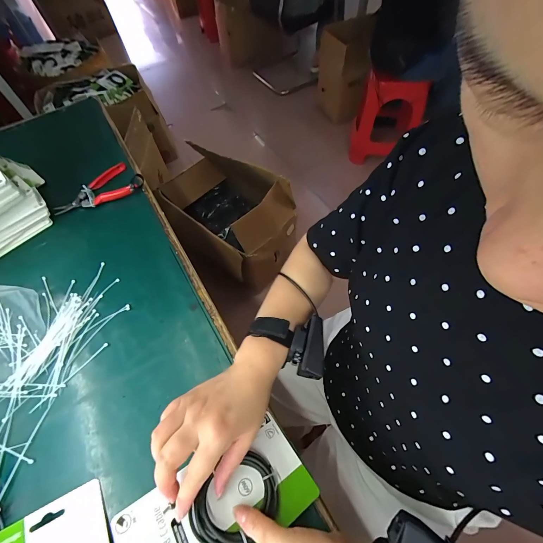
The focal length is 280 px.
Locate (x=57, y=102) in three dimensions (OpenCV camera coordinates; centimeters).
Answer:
(-103.7, -82.0, 133.7)

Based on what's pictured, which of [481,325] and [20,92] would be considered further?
[20,92]

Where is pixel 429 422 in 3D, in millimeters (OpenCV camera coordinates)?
(138, 132, 241)

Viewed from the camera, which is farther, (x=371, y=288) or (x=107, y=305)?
(x=107, y=305)

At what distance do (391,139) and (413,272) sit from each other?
1.793 meters

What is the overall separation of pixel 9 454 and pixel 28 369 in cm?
10.1

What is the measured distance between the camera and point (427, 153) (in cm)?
24.5

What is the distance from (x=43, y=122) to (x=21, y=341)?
0.624m

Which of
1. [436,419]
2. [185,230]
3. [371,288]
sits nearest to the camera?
[436,419]

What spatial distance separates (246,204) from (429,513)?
1.244 m

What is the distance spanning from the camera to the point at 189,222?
1143 mm

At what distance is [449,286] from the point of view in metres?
0.221

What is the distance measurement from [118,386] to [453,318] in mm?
398

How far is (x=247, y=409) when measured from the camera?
0.279 metres

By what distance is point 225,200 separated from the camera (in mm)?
1396

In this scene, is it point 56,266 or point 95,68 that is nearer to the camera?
point 56,266

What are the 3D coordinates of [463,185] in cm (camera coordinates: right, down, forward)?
(15.4, -6.9, 22.1)

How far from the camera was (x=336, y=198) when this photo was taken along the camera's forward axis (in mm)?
2000

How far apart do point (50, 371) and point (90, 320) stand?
0.081 metres

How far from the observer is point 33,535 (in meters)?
0.284

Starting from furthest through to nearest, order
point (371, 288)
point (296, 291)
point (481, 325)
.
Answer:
point (296, 291) → point (371, 288) → point (481, 325)

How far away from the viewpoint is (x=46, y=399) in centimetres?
36.9

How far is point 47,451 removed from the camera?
34.0cm
